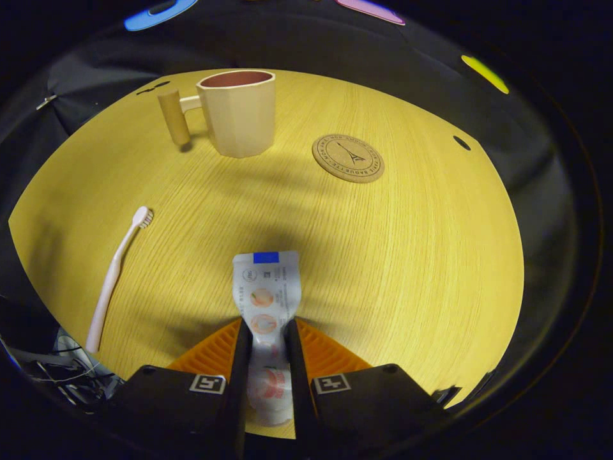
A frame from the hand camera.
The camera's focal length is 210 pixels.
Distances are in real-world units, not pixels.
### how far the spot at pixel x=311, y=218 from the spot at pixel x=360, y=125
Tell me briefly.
Roughly 22.1 cm.

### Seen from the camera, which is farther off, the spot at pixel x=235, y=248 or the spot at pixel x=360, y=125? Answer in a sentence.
I'd go with the spot at pixel x=360, y=125.

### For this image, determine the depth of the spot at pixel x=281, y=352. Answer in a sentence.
It's about 11.3 cm away.

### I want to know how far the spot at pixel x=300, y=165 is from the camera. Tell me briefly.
About 22.0 cm.

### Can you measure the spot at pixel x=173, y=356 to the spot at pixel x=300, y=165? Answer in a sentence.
That's roughly 24.8 cm.

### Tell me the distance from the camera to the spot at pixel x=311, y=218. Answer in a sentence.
The spot at pixel x=311, y=218 sits about 18.9 cm away.

